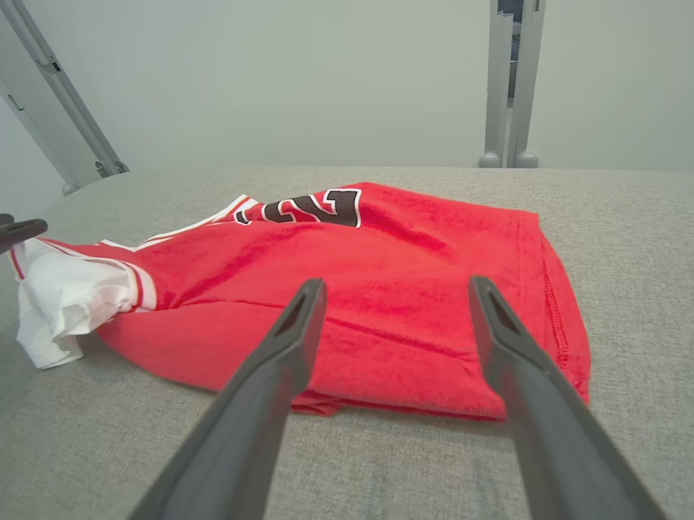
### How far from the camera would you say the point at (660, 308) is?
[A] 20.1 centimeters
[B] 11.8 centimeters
[A]

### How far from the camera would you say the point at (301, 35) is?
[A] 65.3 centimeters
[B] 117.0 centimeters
[A]

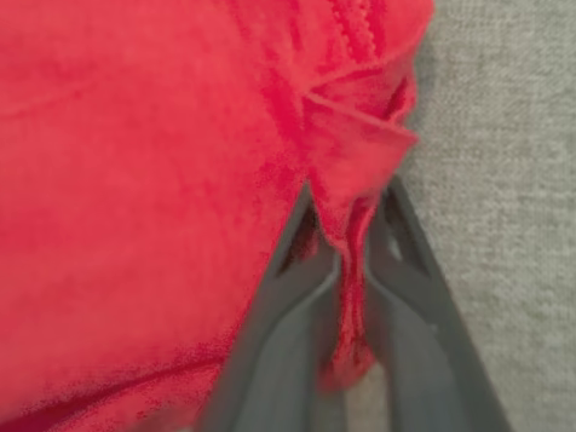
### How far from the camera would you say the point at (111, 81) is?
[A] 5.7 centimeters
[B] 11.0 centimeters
[B]

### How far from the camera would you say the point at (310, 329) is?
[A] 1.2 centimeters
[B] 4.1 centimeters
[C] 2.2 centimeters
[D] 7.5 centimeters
[D]

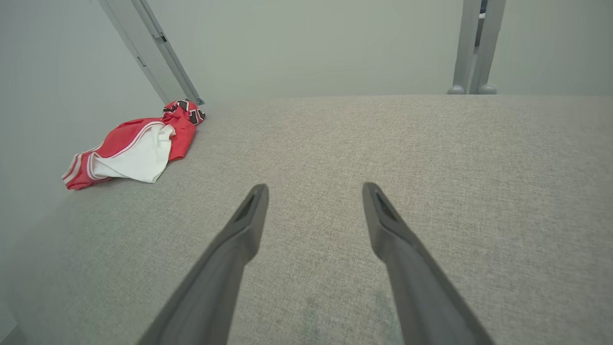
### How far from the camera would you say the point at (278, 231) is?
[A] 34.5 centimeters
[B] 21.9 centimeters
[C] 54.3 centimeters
[B]

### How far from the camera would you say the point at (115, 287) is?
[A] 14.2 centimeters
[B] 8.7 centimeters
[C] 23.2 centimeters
[C]

